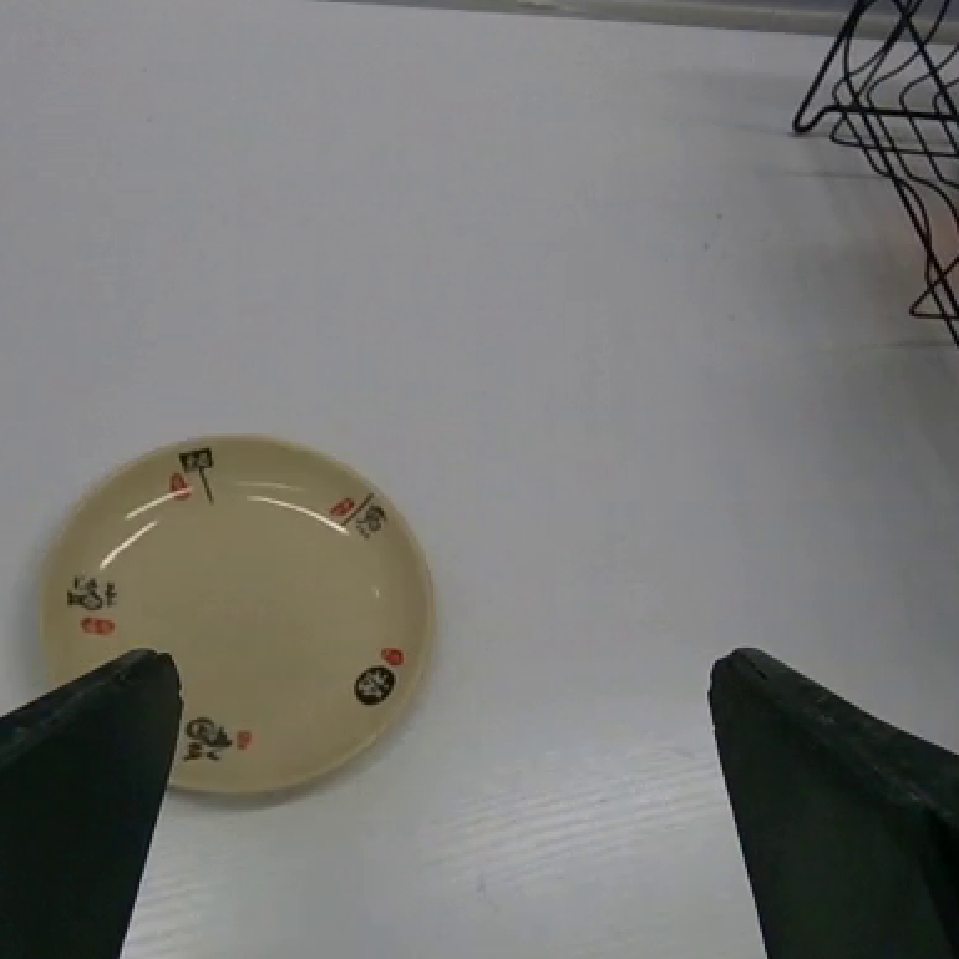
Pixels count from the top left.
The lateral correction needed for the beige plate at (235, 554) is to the left.
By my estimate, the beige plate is 0.398 meters from the camera.
